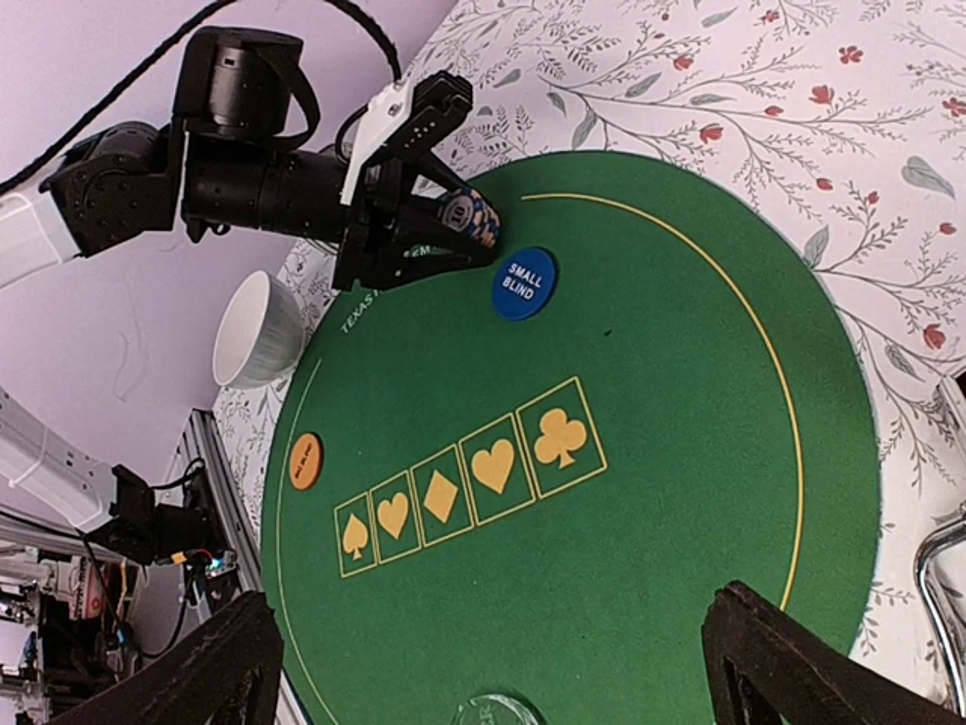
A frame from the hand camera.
Prompt: Measuring the cup's sideways offset from the gripper along the camera's right-to-left axis, is it positive or negative? Return JSON.
Response: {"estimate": "positive"}

Prompt: Counting pixel columns from the left edge, does the cup sit in a lower-numbered column than the blue disc? Return JSON.
Response: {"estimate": "yes"}

